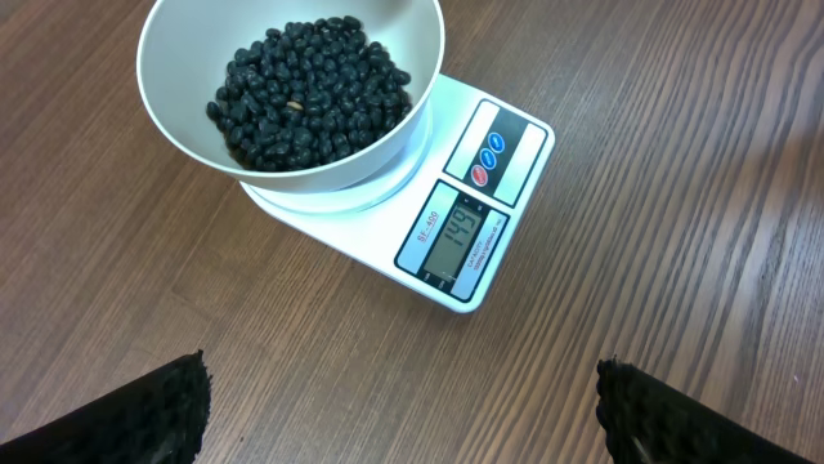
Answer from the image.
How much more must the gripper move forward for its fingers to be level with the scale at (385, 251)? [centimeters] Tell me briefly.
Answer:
The along-axis distance from the fingertips to the scale at (385, 251) works out to 16.8 cm.
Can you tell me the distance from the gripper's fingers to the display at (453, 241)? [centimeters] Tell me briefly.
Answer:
The separation between the fingertips and the display at (453, 241) measures 18.7 cm.
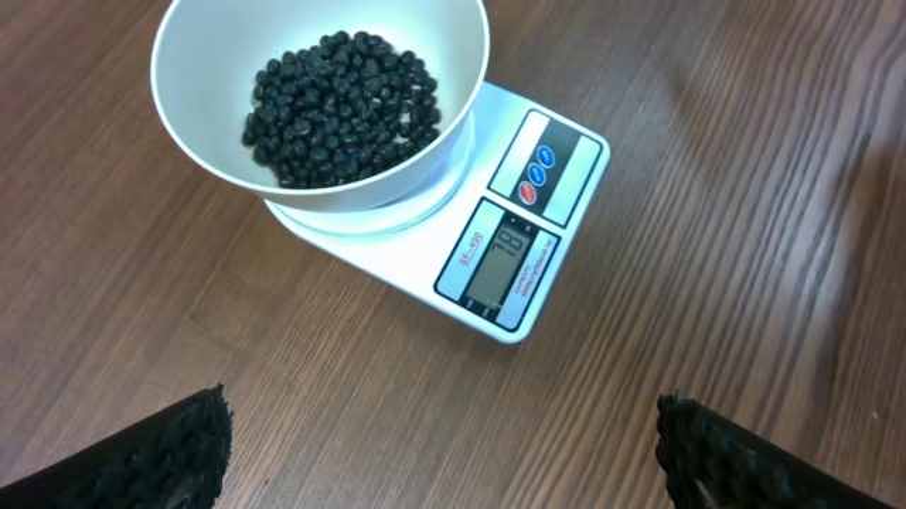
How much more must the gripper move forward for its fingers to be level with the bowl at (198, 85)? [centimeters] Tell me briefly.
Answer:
The along-axis distance from the fingertips to the bowl at (198, 85) works out to 19.1 cm.
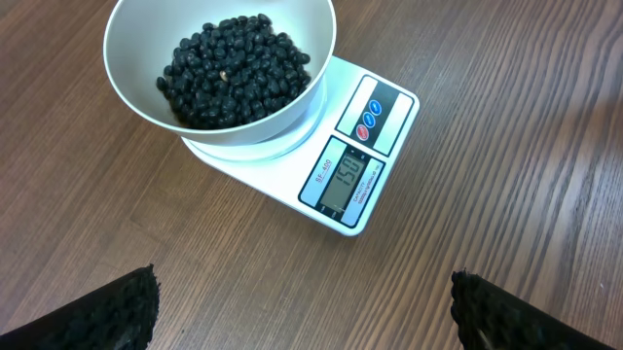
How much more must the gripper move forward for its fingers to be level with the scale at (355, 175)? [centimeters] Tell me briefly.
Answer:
The along-axis distance from the fingertips to the scale at (355, 175) works out to 18.1 cm.
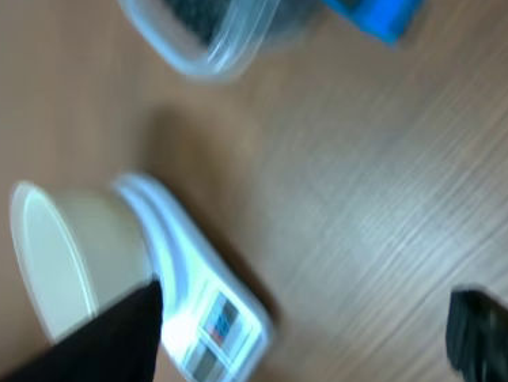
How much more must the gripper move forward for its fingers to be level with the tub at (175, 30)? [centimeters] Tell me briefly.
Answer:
The along-axis distance from the fingertips to the tub at (175, 30) works out to 18.1 cm.
